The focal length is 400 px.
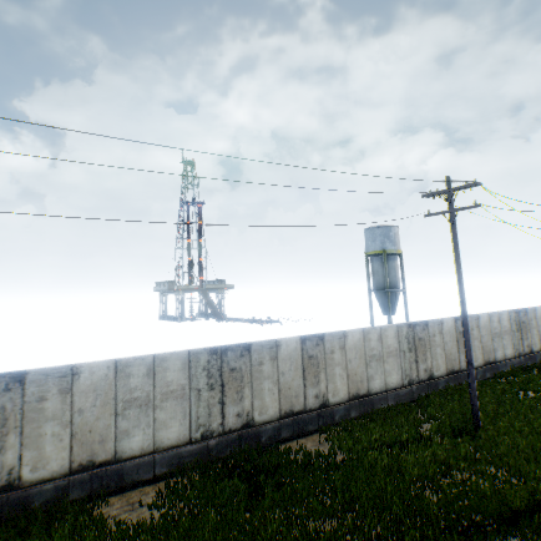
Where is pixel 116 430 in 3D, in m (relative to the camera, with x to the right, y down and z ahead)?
(-4.65, 4.76, 12.36)

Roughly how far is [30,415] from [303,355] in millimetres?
9672

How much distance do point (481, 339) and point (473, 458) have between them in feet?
41.1

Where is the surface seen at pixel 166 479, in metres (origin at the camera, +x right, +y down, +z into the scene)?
(-3.05, 5.98, 12.15)

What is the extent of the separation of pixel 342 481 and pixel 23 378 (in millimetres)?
9399

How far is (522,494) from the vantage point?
11281mm

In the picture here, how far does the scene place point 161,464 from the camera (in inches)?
515

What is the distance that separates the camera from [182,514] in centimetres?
1092

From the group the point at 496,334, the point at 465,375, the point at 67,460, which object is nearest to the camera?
the point at 67,460

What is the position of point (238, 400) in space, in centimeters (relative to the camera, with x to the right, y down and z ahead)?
(-118, 461, 1485)

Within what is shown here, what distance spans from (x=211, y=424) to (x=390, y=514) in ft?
20.2

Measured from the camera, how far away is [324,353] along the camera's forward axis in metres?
17.4

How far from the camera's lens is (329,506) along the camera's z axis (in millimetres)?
10988

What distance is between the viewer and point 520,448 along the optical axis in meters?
14.1

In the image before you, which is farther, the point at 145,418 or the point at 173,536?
the point at 145,418

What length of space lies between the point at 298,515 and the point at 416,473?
160 inches

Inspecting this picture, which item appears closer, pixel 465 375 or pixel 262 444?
pixel 262 444

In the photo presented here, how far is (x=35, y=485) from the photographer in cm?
1109

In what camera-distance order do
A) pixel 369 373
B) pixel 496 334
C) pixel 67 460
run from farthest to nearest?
pixel 496 334 → pixel 369 373 → pixel 67 460

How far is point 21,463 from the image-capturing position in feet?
35.8

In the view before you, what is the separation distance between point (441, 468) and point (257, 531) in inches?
246

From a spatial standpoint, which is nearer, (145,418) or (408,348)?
(145,418)

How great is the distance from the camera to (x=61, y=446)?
1149cm
